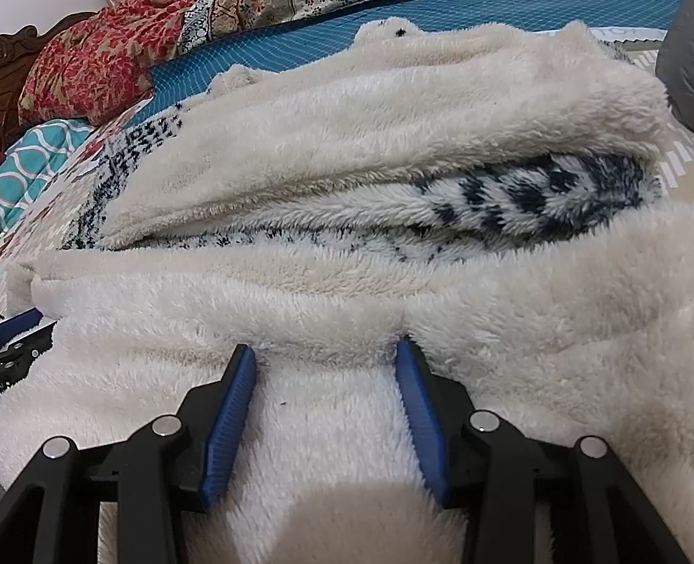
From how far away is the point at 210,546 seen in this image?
77 millimetres

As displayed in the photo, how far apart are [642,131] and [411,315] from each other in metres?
0.094

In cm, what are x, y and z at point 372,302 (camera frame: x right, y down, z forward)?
(0.8, 0.6, 11.5)

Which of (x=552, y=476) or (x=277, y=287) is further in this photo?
(x=277, y=287)

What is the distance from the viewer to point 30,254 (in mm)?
347

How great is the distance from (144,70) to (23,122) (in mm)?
519

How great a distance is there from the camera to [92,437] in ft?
0.330

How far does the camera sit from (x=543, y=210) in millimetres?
104

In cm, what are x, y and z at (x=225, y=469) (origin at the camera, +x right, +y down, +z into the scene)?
(-2.7, 4.3, 7.7)

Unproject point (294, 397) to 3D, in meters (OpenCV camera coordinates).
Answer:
(-0.015, 0.034, 0.109)

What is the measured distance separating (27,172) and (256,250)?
2.920ft

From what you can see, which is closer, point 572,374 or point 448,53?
point 572,374

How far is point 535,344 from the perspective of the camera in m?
0.087

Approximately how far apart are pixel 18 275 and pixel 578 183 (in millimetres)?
369

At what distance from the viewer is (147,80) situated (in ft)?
2.146

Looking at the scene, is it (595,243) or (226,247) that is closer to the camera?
(595,243)

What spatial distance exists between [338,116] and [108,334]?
0.432 ft

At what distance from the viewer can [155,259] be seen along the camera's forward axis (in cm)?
16.9

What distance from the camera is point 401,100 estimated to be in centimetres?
13.6

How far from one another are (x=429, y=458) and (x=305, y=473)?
0.034m

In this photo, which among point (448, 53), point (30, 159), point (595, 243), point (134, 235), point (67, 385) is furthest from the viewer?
point (30, 159)

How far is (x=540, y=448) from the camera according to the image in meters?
0.072

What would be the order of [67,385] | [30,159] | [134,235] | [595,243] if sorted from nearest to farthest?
[595,243]
[67,385]
[134,235]
[30,159]
